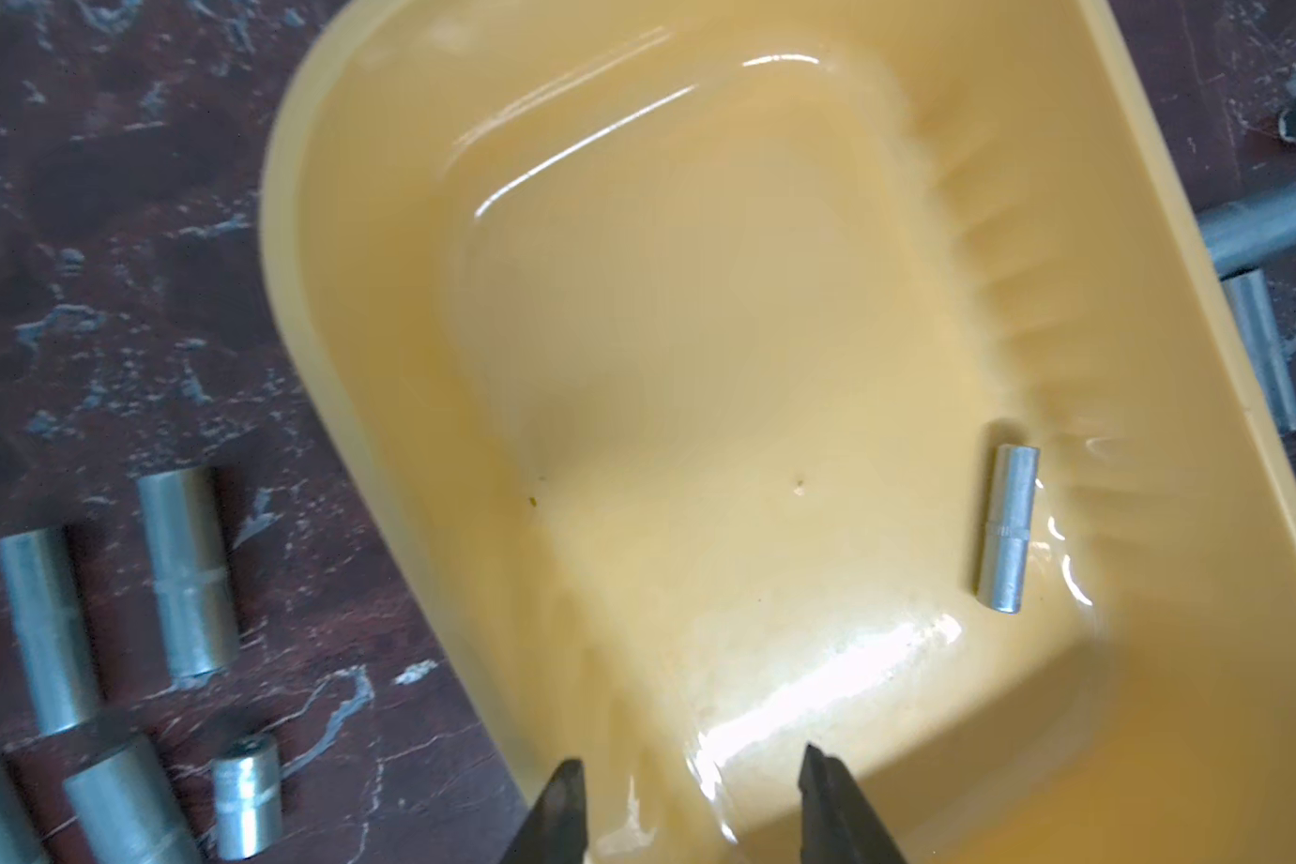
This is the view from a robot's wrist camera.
- the short socket at <245, 771> distance to camera: 16.0 centimetres
- length estimate for the slim socket at <33, 556>: 4.7 centimetres
- 3D distance between the slim socket at <33, 556> and the short socket at <245, 771>: 7.1 centimetres
- depth reading for the slim socket at <33, 556>: 15.4 centimetres
